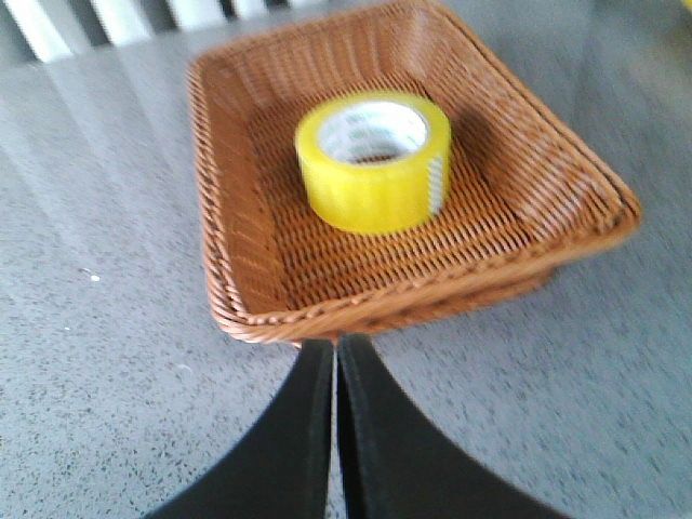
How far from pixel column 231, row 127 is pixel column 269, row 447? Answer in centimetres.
40.6

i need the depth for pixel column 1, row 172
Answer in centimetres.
49.7

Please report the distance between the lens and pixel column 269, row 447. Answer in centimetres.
6.9

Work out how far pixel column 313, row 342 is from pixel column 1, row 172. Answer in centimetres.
50.7

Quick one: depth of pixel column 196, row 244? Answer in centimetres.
39.8

